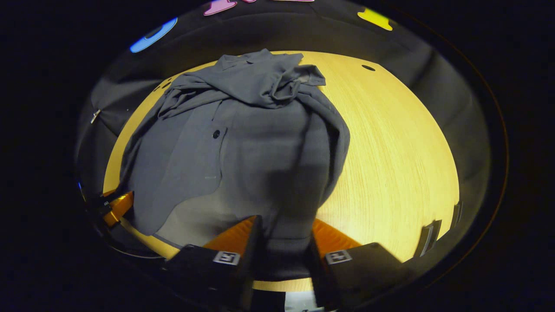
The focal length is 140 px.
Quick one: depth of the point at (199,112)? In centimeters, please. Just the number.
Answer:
23.1
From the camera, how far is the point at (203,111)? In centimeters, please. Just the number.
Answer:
23.0
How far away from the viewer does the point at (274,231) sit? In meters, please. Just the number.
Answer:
0.124
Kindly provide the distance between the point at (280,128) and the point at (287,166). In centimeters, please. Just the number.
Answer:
6.9
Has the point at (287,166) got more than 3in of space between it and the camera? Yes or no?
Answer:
Yes
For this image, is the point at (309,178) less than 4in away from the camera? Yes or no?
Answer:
No
